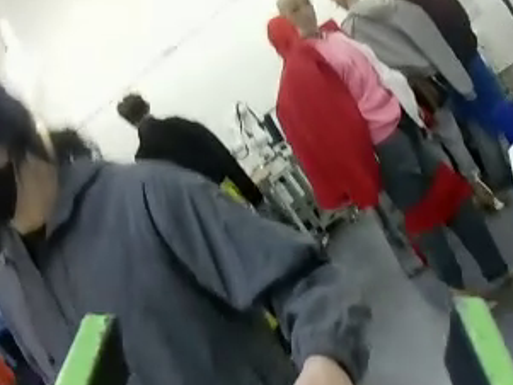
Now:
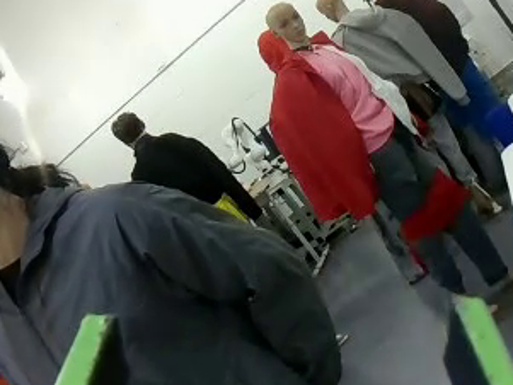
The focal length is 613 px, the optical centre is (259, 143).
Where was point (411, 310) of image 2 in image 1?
[410, 304]
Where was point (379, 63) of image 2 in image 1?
[387, 54]
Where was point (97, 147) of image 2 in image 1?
[102, 127]
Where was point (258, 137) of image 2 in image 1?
[261, 123]
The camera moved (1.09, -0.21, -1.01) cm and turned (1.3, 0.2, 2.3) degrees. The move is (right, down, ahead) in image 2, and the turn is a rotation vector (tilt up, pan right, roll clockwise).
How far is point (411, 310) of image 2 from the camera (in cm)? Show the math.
Same point in image 1: (410, 304)
Lens distortion: too large to triangulate
Depth ≈ 277.3 cm
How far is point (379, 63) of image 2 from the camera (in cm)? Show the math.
Same point in image 1: (387, 54)
Lens distortion: small
With the camera's turn undone = (387, 54) rotated by (-1.3, -0.2, -2.3) degrees = (381, 63)
Parallax in x = 381 - 379 = 2 px, too small to triangulate
Depth ≈ 305.4 cm
